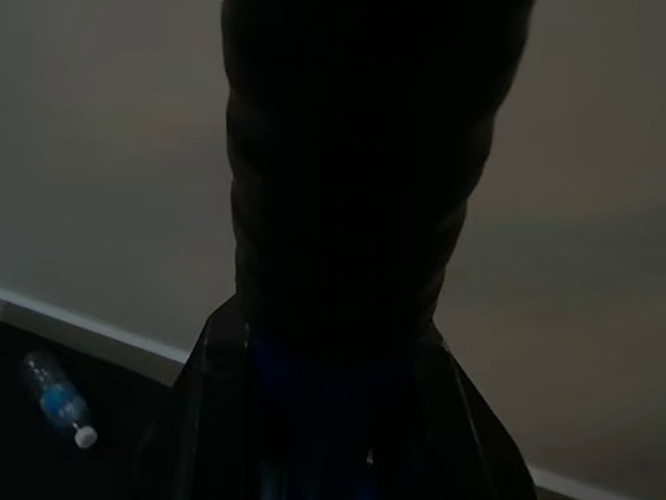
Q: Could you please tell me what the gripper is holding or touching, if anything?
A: The gripper doesn't appear to be holding or touching any object.
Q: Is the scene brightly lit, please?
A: No, the scene is very dimly lit.
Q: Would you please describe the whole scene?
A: The photo is very dim, with a large dark shape, probably part of the gripper, filling the middle of the view. Behind it is a plain pale wall with a light skirting board along its base. A clear plastic bottle with a blue label and a white cap lies on the dark floor at the lower left.
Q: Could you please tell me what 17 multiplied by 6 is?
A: 17 multiplied by 6 is 102.
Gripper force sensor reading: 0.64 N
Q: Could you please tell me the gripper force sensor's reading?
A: 0.64 N
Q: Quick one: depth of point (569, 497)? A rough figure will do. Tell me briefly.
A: 29 inches from the camera.
